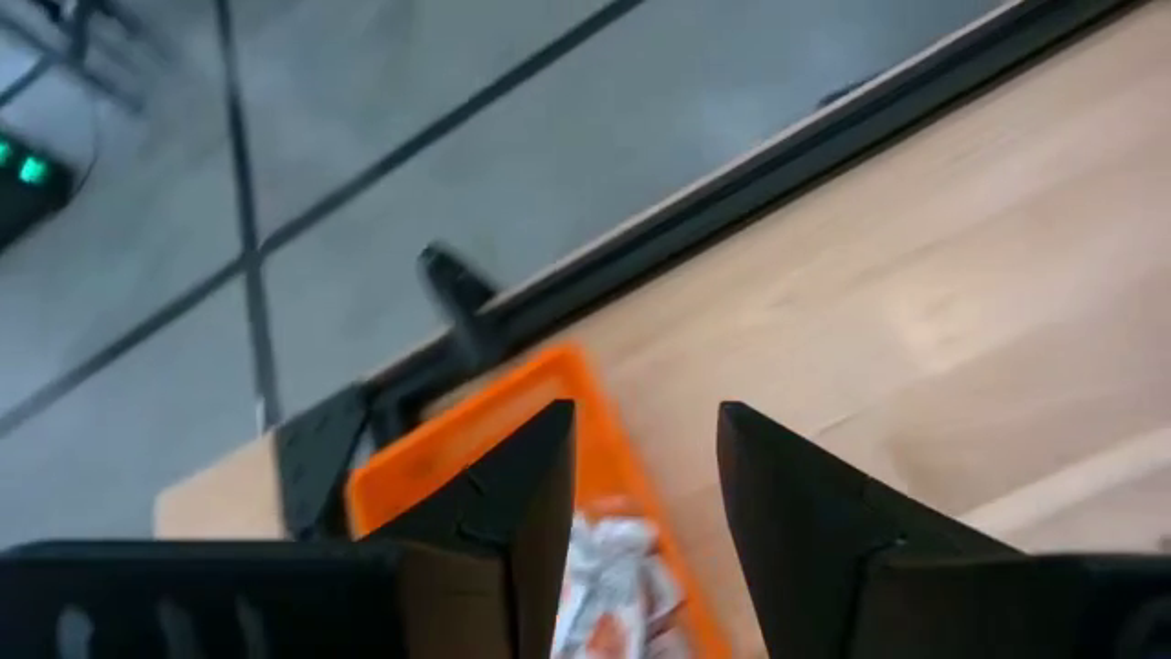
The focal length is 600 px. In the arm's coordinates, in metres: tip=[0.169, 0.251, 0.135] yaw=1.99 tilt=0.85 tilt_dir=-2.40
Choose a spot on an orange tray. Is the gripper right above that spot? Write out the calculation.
Orange tray: pixel (408, 469)
Spot straight below the gripper: (748, 535)
Offset right in the picture: about -0.132 m
Offset up in the picture: about 0.027 m
Picture right, in the arm's axes = (cos(yaw), sin(yaw)) = (cos(1.99), sin(1.99)) = (-0.407, 0.913)
Picture up, in the arm's axes = (-sin(yaw), cos(yaw)) = (-0.913, -0.407)
Move = offset right * picture right + offset up * picture up = -0.132 * (-0.407, 0.913) + 0.027 * (-0.913, -0.407) = (0.029, -0.132) m
Goal = tip + move = (0.169, 0.251) + (0.029, -0.132) = (0.198, 0.119) m
Distance to move = sqrt(0.029^2 + (-0.132)^2) = 0.135 m
Lined up (within 0.02 m)? 0.135 >= 0.02, so no
